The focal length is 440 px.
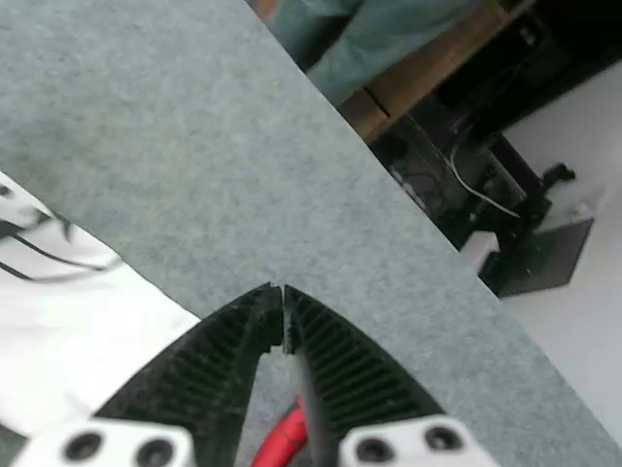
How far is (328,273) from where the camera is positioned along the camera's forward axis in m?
0.389

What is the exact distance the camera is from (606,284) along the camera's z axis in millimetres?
921

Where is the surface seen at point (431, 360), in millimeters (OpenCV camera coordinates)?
(116, 121, 406)

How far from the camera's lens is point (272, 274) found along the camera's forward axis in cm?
36.7

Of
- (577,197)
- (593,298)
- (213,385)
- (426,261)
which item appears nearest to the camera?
(213,385)

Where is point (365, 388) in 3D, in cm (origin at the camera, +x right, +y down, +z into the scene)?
(1.2, 3.3, 9.1)

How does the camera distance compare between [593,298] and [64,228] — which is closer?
[64,228]

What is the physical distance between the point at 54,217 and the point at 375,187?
0.280 metres

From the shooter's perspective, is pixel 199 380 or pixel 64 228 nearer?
pixel 199 380

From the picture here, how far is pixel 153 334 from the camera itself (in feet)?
1.031

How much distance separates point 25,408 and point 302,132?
0.305 meters

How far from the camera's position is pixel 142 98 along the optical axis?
0.367 metres

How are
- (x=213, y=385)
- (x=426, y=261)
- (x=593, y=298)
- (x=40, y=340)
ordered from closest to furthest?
(x=213, y=385) → (x=40, y=340) → (x=426, y=261) → (x=593, y=298)

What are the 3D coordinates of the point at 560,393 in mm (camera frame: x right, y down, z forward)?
(263, 171, 456)

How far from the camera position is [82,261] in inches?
12.16

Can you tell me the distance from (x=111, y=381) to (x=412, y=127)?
4.444 ft

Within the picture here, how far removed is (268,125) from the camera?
1.345ft

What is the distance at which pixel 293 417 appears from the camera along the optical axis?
1.057ft

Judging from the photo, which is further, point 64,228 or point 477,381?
point 477,381

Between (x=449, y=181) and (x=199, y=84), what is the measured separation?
1223 millimetres

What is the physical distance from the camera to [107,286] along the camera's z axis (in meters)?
0.311

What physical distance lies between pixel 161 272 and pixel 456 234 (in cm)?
117.5

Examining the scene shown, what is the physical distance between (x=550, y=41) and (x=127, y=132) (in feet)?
4.432
